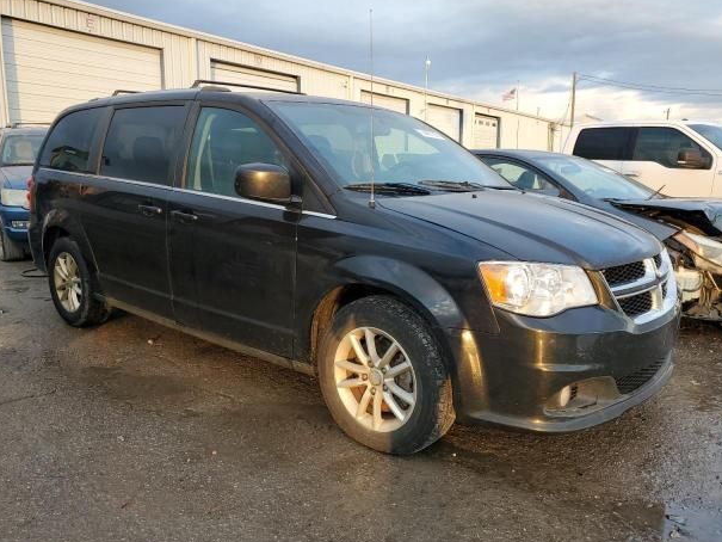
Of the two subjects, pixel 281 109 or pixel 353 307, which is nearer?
pixel 353 307

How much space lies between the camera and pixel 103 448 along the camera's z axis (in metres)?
3.08

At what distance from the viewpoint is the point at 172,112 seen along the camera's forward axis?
159 inches

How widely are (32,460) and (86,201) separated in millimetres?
2202

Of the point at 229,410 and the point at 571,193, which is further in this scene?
the point at 571,193

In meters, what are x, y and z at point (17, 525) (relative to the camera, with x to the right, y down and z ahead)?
(-1.34, 0.99, 2.43)

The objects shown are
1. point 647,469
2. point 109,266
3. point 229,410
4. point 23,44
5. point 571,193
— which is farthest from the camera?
point 23,44

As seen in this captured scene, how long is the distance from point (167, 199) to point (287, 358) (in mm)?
1311

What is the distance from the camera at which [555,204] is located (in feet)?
11.8

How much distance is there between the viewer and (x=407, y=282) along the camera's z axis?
2.80m

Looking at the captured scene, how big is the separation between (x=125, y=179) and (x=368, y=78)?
65.5 feet

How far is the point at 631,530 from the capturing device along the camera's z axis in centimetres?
246

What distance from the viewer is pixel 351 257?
3.01 meters

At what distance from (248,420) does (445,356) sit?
4.16 ft

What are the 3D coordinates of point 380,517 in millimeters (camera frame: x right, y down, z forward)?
(76, 990, 2516)

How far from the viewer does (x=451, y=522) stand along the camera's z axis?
2497 millimetres

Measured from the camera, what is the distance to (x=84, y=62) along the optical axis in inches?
590

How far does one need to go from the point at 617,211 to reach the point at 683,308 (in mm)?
921

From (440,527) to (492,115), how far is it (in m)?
32.6

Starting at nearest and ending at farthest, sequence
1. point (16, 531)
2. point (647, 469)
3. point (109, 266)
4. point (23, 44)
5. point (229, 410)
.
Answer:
point (16, 531) → point (647, 469) → point (229, 410) → point (109, 266) → point (23, 44)

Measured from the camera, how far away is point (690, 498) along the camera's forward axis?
2.69 metres

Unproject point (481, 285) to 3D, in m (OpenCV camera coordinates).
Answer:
(0.51, 0.06, 2.65)

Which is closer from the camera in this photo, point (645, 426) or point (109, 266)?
point (645, 426)
